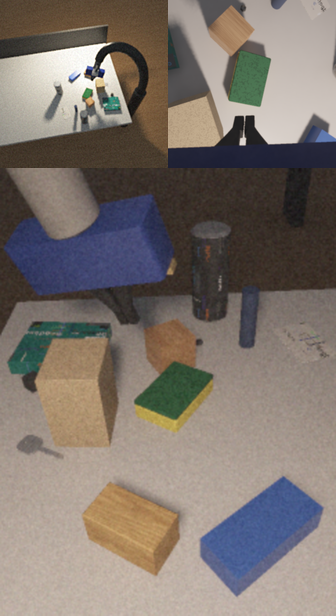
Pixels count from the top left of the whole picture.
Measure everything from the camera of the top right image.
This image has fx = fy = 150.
Question: which is deeper the box at (x=188, y=122) or the cube at (x=230, y=31)
Answer: the cube

Question: which is deeper the surface at (x=170, y=70) or the surface at (x=296, y=141)
Answer: the surface at (x=296, y=141)

Question: which is deeper the surface at (x=230, y=43) or the nut at (x=243, y=6)
Answer: the nut at (x=243, y=6)

Question: which is deeper the surface at (x=326, y=42) or the surface at (x=185, y=52)
Answer: the surface at (x=326, y=42)

Question: Is the sponge at (x=249, y=78) less than 10 cm out from the lens? (yes/no)
Answer: no

Question: From this vantage point, how far off is the surface at (x=220, y=50), in cm?
Answer: around 26.9 cm

Question: Roughly how far is the surface at (x=262, y=71) from the surface at (x=326, y=42) in the actual scene, in cm?
Answer: around 16.3 cm

Question: Please report the distance between the lens and the surface at (x=262, y=71). (Unit: cm)
Answer: around 25.9 cm

